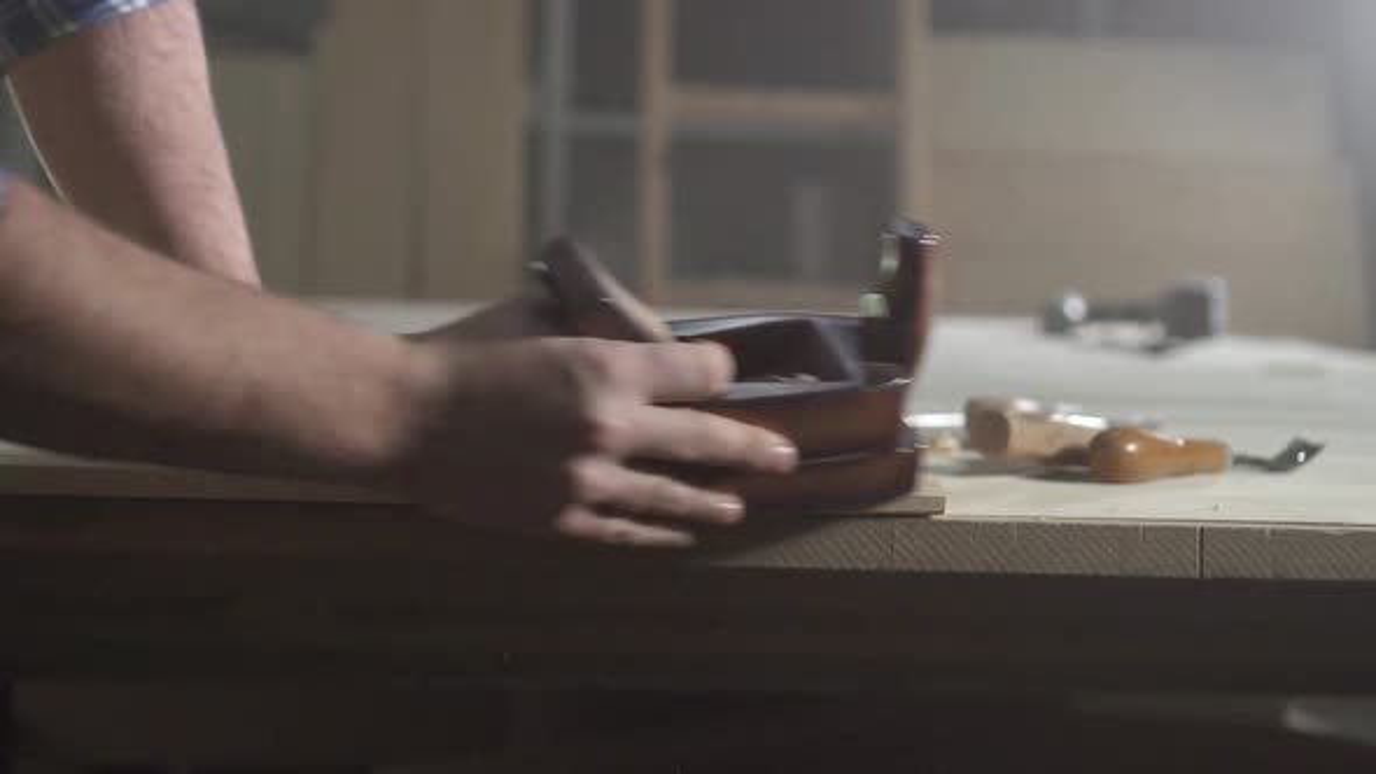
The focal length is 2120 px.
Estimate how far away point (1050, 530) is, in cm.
122.1
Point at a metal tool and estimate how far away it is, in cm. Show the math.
Position in the image: (1181, 458)
Endpoints: (1090, 455), (1316, 455)
Apparent span = 1316 - 1090 = 226 px
Actual span ≈ 14.9 cm
Depth = focal length × actual span / apparent span = 2120 × 14.9 / 226 = 139.8 cm
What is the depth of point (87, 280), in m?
1.067
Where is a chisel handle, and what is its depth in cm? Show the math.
Position in the image: (1025, 432)
Endpoints: (966, 420), (1090, 441)
Apparent span = √((1090 - 966)² + (441 - 420)²) = 126 px
Actual span ≈ 8.6 cm
Depth = focal length × actual span / apparent span = 2120 × 8.6 / 126 = 144.7 cm
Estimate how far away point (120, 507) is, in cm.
121.3
